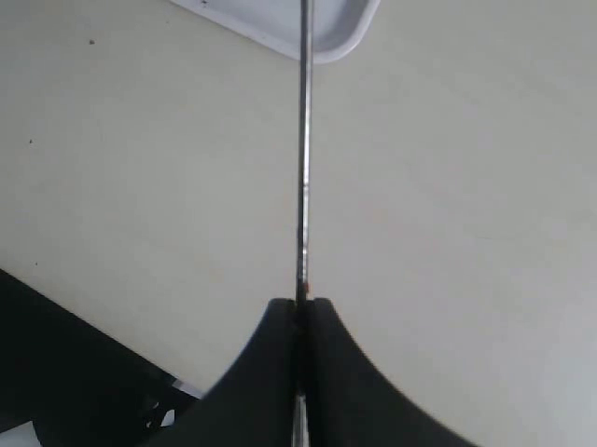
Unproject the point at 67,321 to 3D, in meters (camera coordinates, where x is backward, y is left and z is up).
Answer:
(-0.322, 0.159, -0.081)

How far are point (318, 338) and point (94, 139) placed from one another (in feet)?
0.850

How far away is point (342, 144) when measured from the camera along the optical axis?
0.292m

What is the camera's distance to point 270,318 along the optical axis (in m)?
0.103

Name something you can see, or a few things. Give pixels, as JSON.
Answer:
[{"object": "thin metal skewer", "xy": [303, 150]}]

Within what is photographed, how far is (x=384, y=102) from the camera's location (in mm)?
287

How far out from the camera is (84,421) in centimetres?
38.5

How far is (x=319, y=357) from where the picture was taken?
87mm

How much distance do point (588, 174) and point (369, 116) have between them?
0.137 m

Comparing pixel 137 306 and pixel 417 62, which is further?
pixel 137 306

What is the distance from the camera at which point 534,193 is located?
0.941ft

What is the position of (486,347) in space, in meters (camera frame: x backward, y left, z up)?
(-0.300, -0.123, -0.093)

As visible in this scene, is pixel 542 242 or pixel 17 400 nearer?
pixel 542 242

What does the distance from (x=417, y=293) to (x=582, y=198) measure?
11.6 centimetres

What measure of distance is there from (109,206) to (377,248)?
0.586ft

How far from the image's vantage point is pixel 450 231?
29.3 centimetres

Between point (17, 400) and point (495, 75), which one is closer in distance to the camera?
point (495, 75)

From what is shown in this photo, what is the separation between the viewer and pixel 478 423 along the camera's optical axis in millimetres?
306
